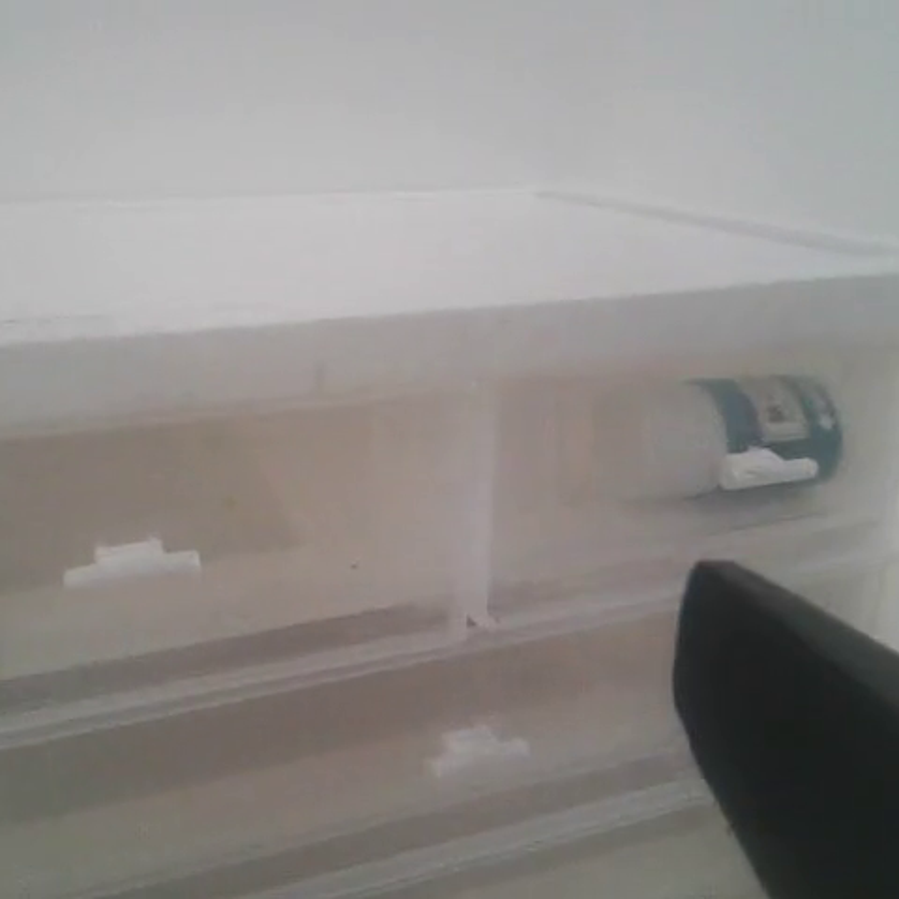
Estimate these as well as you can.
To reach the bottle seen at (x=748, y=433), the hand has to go right.
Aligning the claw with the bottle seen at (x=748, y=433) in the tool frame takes 12.6 centimetres right and 3.8 centimetres down.
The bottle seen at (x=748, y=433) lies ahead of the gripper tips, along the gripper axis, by 17.0 centimetres.
